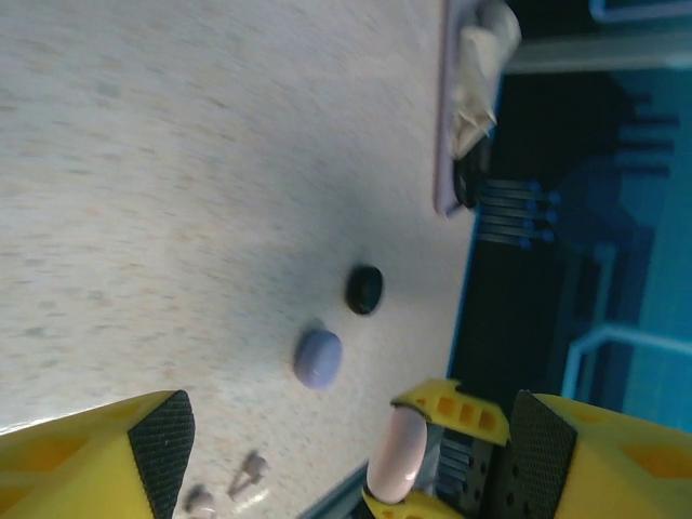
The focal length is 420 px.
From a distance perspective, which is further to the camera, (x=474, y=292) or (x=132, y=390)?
(x=474, y=292)

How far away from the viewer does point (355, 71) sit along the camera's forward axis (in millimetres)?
348

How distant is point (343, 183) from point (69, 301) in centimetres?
23.0

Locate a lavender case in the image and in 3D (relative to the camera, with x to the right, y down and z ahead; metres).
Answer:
[318, 359], at (-0.022, 0.080, 0.337)

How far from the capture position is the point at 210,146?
0.758ft

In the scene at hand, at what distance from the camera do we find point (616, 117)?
2.486 feet

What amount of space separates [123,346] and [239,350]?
0.085 m

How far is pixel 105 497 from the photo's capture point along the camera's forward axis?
64 millimetres

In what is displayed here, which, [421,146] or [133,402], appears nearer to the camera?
[133,402]

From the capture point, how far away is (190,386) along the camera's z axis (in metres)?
0.246

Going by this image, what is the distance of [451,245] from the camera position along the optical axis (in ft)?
2.247

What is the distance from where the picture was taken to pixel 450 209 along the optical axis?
629 mm

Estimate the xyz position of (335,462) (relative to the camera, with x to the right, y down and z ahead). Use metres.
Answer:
(-0.011, 0.210, 0.434)

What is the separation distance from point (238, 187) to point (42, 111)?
109 millimetres

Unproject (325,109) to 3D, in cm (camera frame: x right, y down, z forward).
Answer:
(-1.5, -11.4, 32.1)

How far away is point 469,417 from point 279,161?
198 millimetres

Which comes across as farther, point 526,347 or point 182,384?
point 526,347

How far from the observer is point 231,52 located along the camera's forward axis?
0.233 m
